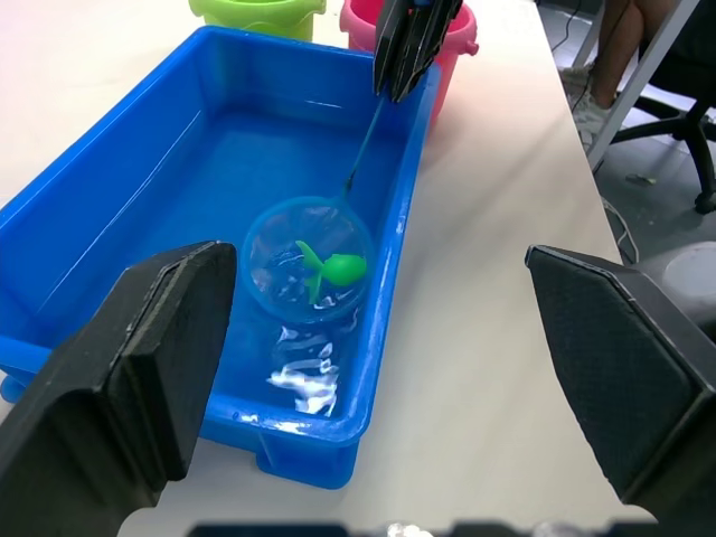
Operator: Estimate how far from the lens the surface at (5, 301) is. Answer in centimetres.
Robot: Roughly 19.6 cm.
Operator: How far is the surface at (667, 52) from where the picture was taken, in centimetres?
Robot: Roughly 95.0 cm.
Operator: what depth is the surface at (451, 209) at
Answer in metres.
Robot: Roughly 0.321 m.
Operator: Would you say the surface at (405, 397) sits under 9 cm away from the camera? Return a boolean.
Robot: False
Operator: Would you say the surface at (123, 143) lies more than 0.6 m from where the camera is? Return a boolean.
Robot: False
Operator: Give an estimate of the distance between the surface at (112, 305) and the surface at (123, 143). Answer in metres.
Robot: Roughly 0.227 m.
